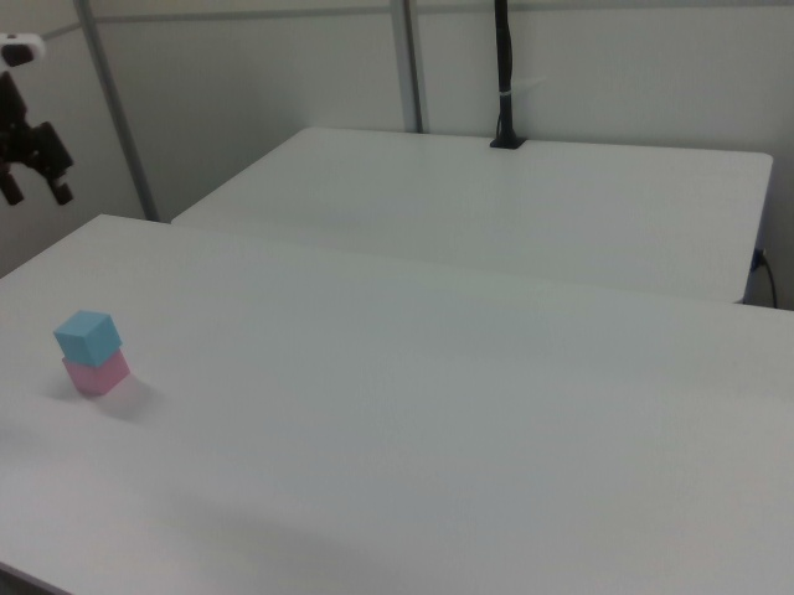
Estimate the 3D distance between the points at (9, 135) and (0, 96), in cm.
5.0
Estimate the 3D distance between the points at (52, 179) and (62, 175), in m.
0.013
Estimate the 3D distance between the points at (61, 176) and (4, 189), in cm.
10.1
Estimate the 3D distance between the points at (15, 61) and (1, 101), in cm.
5.0
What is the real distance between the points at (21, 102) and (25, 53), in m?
0.066
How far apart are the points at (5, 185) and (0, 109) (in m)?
0.130
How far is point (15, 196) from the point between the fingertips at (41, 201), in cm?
4.4
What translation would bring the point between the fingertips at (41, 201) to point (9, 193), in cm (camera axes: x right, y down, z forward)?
-4.5, -1.0, 0.5
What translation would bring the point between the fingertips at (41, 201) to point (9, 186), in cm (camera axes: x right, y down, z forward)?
-4.5, -2.0, 0.5
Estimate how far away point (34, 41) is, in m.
0.875
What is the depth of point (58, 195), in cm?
95.3
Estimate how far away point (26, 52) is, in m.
0.876
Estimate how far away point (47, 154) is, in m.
0.909
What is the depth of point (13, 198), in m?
0.998
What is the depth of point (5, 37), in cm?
87.0
